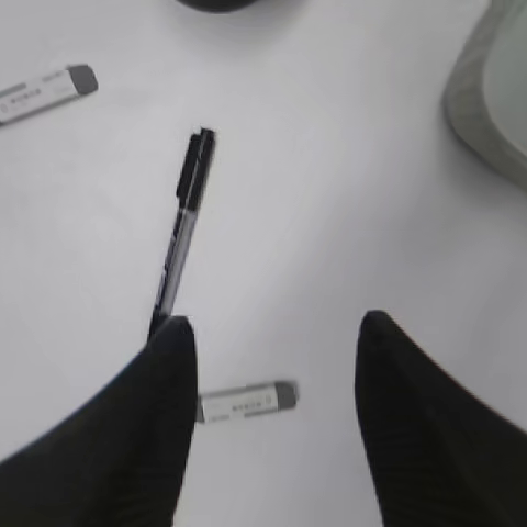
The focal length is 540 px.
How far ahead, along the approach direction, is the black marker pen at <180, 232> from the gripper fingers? Roughly 0.184 m.
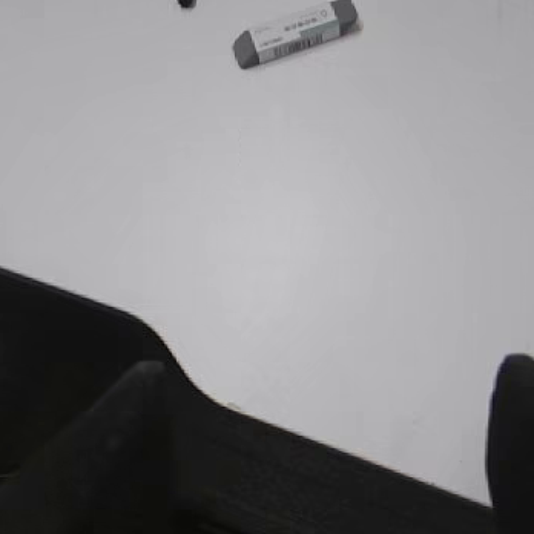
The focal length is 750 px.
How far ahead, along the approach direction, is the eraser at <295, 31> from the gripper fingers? Roughly 0.290 m.
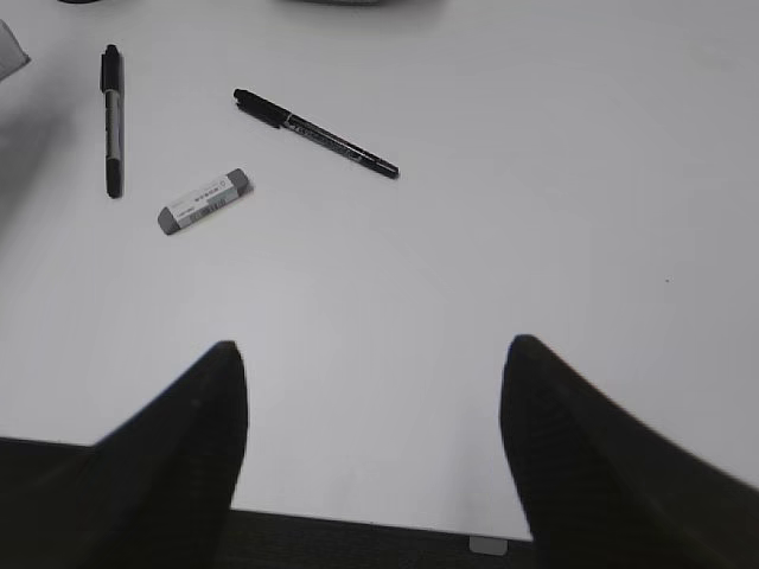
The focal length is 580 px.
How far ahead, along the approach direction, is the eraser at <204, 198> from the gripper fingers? Roughly 0.272 m.
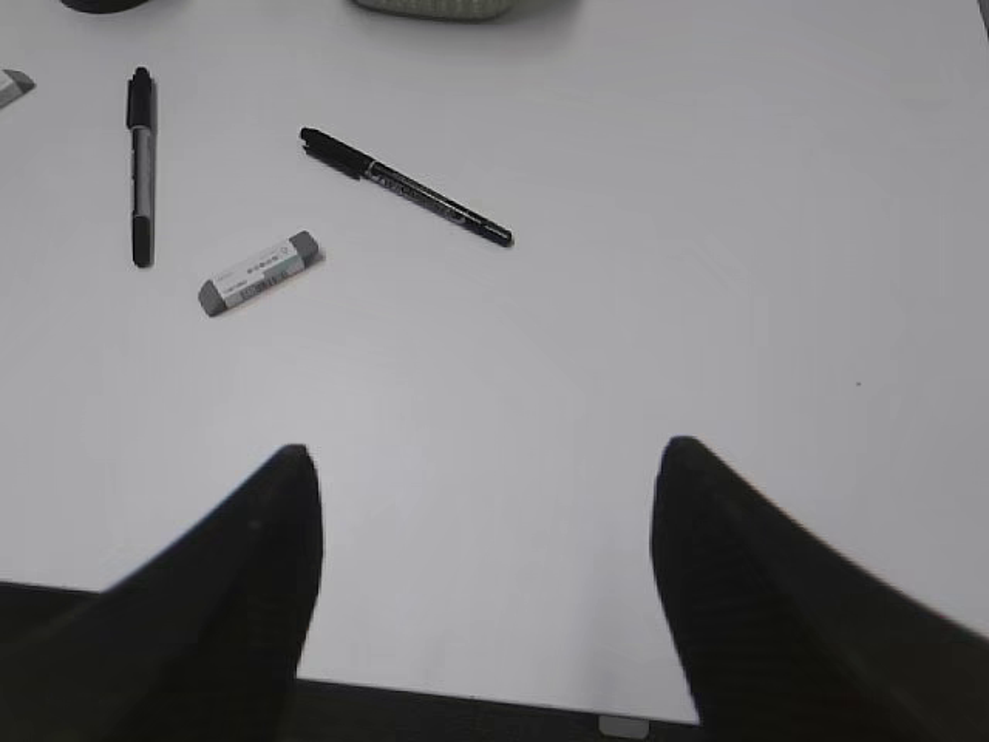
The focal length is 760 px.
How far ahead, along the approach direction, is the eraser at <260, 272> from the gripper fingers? Roughly 0.269 m.
